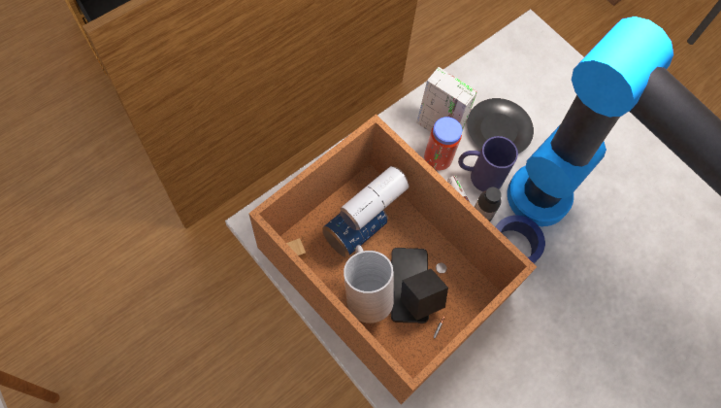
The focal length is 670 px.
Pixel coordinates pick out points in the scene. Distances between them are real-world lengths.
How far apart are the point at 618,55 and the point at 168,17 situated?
85.5 centimetres

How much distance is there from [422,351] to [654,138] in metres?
0.709

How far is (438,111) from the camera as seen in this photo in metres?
1.339

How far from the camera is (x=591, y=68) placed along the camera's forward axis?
3.054 ft

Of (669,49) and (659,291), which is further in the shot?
(659,291)

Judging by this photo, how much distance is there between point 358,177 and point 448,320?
341 millimetres

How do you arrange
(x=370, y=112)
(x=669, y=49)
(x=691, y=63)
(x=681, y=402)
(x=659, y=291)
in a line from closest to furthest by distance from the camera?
(x=669, y=49) → (x=681, y=402) → (x=659, y=291) → (x=370, y=112) → (x=691, y=63)

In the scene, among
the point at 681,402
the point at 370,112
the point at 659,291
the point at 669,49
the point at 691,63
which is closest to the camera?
the point at 669,49

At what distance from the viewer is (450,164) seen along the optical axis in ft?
4.529

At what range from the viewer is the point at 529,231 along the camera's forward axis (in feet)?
4.290

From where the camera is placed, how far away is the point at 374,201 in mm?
1207

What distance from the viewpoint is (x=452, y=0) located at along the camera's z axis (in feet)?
8.232

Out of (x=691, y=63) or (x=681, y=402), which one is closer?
(x=681, y=402)

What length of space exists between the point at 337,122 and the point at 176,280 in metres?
0.725

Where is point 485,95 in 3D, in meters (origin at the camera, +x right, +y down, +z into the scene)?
(0.278, -0.240, 1.466)

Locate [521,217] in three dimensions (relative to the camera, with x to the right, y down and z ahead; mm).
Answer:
(316, 26, 1298)

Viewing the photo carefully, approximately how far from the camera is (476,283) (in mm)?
1286

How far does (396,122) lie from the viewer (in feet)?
4.677

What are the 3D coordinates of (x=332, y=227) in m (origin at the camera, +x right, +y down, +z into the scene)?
(-0.052, 0.044, 1.241)

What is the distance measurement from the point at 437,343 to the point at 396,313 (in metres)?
0.093

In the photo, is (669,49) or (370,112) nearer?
(669,49)

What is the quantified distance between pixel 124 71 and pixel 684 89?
1.031 m

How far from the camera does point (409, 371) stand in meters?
1.212
